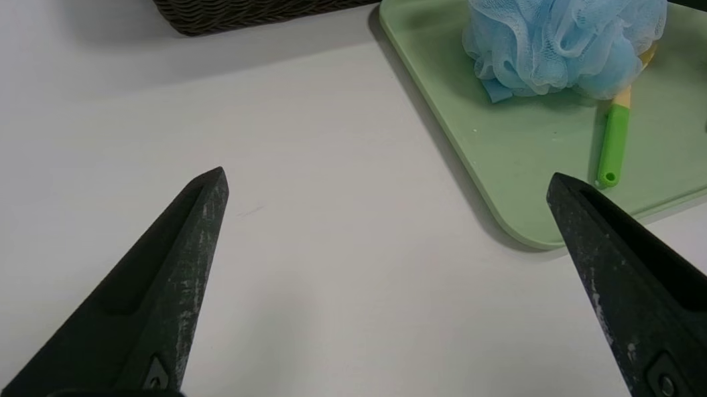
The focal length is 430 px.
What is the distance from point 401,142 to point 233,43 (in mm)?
168

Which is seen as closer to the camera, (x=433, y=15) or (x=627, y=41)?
(x=627, y=41)

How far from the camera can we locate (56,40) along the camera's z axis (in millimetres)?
350

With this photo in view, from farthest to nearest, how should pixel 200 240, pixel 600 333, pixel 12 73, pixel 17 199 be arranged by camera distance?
pixel 12 73, pixel 17 199, pixel 600 333, pixel 200 240

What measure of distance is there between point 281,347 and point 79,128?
0.710ft

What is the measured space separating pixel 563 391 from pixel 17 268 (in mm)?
322

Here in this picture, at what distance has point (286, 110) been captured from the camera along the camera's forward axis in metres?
0.327

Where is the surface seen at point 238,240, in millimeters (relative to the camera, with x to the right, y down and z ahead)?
(-72, 26, 271)

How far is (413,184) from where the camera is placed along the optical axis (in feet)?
0.984

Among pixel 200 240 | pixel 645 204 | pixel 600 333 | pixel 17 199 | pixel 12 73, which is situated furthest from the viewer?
pixel 12 73

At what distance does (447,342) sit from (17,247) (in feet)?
0.866

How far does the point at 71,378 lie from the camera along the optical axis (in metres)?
0.062

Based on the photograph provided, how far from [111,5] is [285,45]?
0.161 metres

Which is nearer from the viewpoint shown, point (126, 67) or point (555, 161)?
point (555, 161)

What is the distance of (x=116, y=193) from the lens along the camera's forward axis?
0.282m

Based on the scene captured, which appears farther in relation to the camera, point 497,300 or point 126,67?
point 126,67

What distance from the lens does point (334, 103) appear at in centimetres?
33.3

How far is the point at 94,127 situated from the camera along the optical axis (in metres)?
0.308

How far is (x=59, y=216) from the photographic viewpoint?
0.271 metres

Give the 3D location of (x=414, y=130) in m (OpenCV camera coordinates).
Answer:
(0.046, -0.051, 0.325)

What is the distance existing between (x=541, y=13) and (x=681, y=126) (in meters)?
0.161

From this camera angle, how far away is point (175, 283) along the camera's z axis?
0.085 metres

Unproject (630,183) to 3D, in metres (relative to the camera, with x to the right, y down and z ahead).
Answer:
(0.200, -0.011, 0.310)
